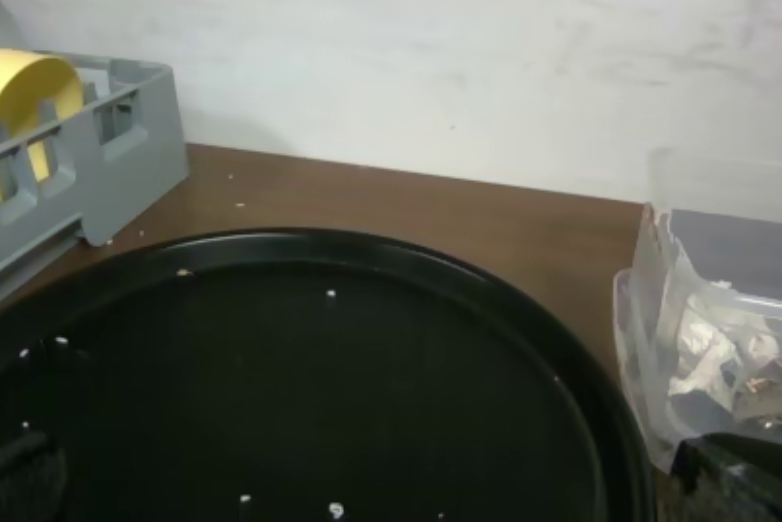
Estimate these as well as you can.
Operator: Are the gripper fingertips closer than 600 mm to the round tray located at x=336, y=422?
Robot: Yes
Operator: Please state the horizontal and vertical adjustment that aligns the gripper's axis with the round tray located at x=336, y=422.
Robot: Left by 15 mm, down by 154 mm
